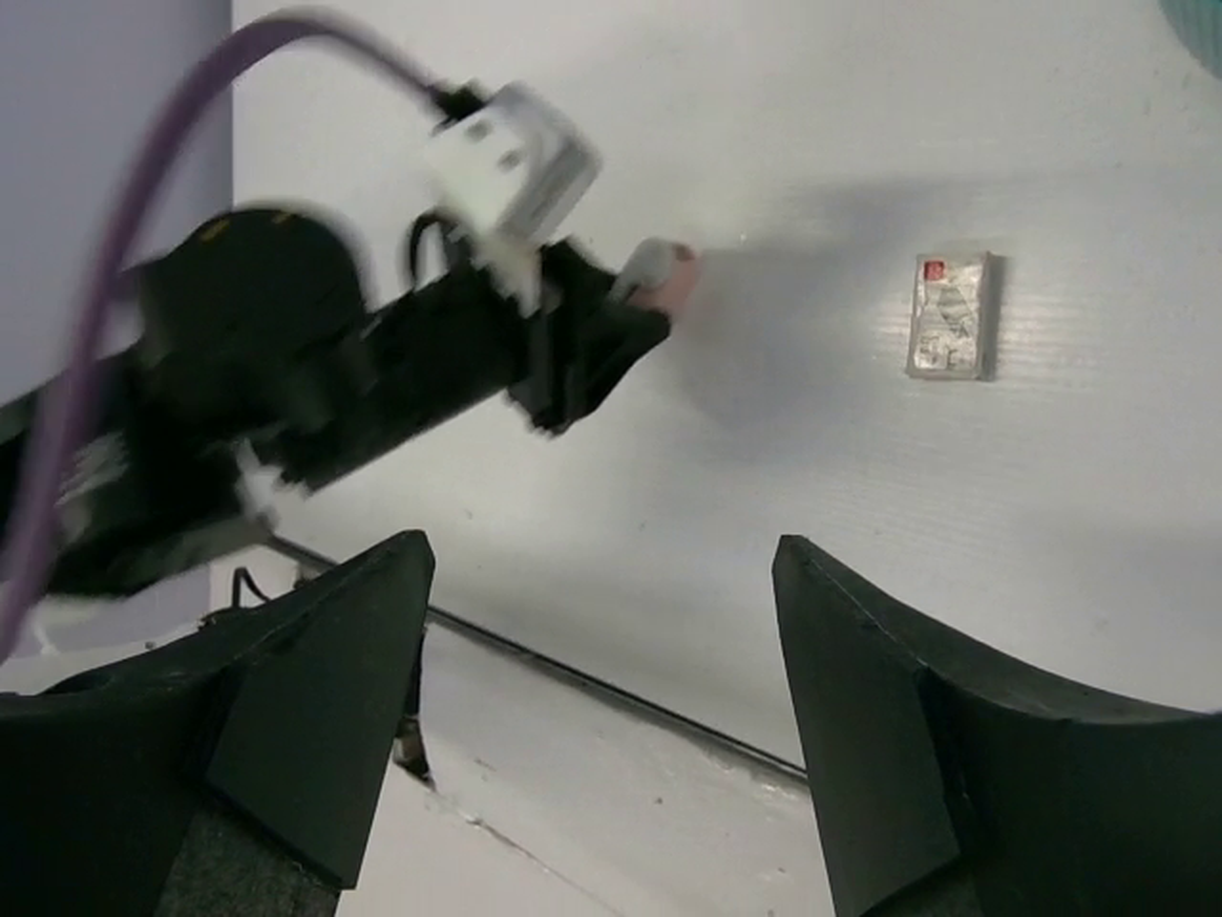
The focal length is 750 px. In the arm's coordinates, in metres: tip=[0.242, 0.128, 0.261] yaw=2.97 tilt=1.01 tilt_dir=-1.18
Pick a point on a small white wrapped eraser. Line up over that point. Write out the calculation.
Small white wrapped eraser: pixel (949, 318)
Going straight down, the gripper lands at: (969, 466)
Error right in the image ≈ -0.005 m
Error up in the image ≈ 0.066 m
Image right, in the arm's axes = (cos(yaw), sin(yaw)) = (cos(2.97), sin(2.97)) = (-0.985, 0.171)
Image up, in the arm's axes = (-sin(yaw), cos(yaw)) = (-0.171, -0.985)
Move = error right · image right + error up · image up = -0.005 · (-0.985, 0.171) + 0.066 · (-0.171, -0.985) = (-0.006, -0.066) m
New position = tip + move = (0.242, 0.128) + (-0.006, -0.066) = (0.236, 0.062) m
Length of the move = √((-0.006)² + (-0.066)²) = 0.066 m
Lined up before moving (within 0.02 m)? 0.066 ≥ 0.02, so no
